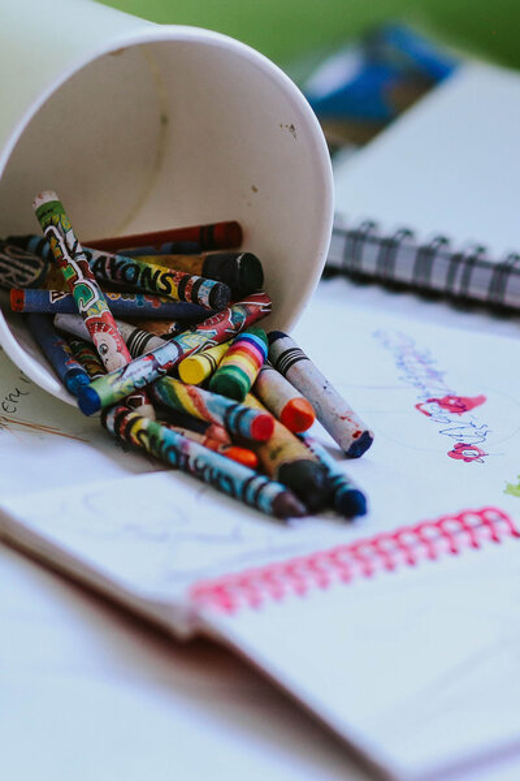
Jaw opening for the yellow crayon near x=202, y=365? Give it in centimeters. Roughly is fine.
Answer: approximately 1 cm
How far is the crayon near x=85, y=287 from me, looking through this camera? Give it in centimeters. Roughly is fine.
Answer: approximately 57 cm
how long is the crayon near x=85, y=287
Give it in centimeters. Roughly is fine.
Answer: approximately 9 cm
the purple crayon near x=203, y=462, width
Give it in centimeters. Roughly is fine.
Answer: approximately 1 cm
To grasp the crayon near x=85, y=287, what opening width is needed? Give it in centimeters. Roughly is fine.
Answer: approximately 1 cm
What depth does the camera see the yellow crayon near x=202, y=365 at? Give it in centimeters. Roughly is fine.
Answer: approximately 55 cm
